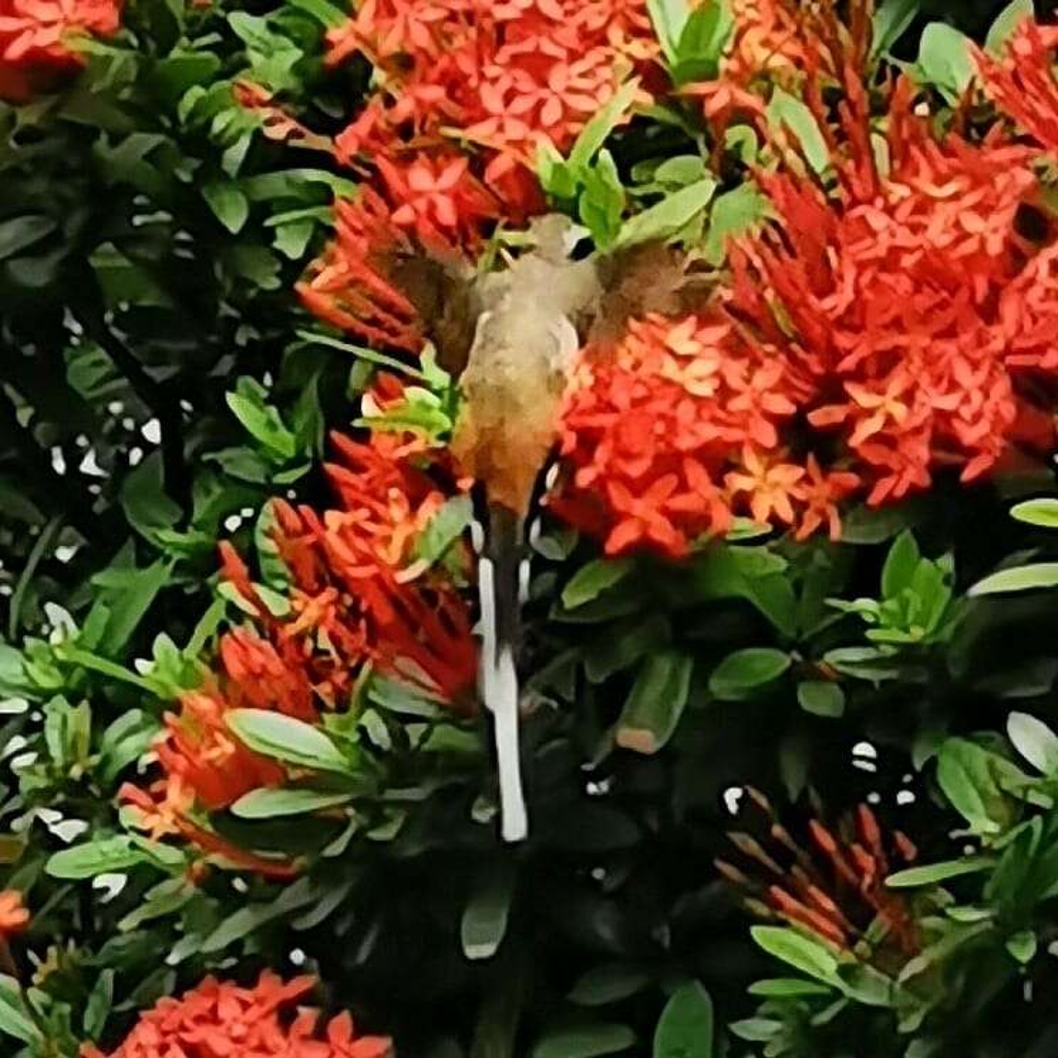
### Is the green leaf at (287, 740) more distant from the camera than 200 cm? Yes or no?
No

### Which has the larger depth value, the surface at (245, 70) or the surface at (873, 250)? Answer in a sentence.
The farther one is the surface at (245, 70).

### distance from camera to the hummingbird at (522, 410)? Tell me briefly.
Around 64.1 cm.

### What is the distance between the camera and the surface at (2, 98)? Tell me briefly.
Roughly 76.7 cm.

### I'm wondering how far the green leaf at (287, 740) is from the hummingbird at (522, 410). Tell me briefly.
~9.3 cm

### Q: distance between the surface at (245, 70) and the surface at (343, 706)? Answer in a sentence.
The distance is about 18.1 cm.

### I'd like the distance from the camera to the surface at (343, 706). Tell me briefly.
Approximately 70.5 cm.

